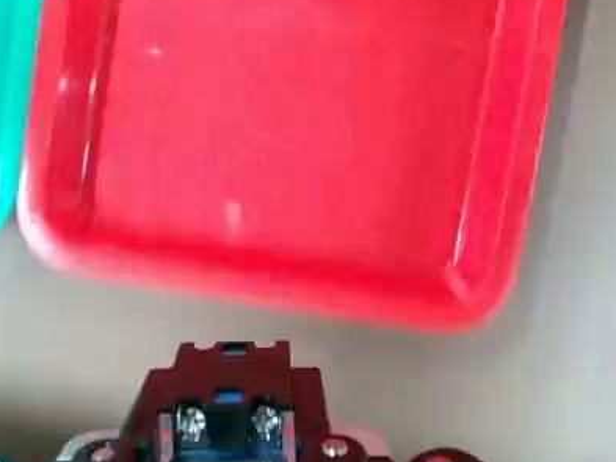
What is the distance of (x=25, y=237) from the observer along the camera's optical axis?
0.312 meters

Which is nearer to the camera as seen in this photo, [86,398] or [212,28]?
[212,28]

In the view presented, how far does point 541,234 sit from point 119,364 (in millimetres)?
250

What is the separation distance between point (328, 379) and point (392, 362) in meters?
0.038

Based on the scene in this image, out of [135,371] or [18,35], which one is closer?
[18,35]

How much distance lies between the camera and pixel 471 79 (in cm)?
32.9

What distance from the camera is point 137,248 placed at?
13.10 inches

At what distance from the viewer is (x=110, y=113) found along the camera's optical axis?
0.331 metres

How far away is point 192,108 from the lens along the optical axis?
0.331 meters

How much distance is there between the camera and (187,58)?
1.075ft

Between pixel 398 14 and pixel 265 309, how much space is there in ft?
0.589

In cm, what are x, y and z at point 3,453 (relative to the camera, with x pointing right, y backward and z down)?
(-18.1, -36.1, 13.2)

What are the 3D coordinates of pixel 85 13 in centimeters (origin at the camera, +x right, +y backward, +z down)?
(-12.0, -31.1, -11.7)

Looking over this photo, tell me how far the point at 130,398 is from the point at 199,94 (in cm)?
18.0

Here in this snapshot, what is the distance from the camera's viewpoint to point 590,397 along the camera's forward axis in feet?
1.172

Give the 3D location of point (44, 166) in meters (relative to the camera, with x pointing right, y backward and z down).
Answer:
(-0.139, -0.312, -0.034)

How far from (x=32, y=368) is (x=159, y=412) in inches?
10.41

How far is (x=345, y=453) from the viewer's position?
0.109 meters

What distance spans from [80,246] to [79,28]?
0.385 ft

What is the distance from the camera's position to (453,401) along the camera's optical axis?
14.05 inches

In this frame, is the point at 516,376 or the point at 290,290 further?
the point at 516,376
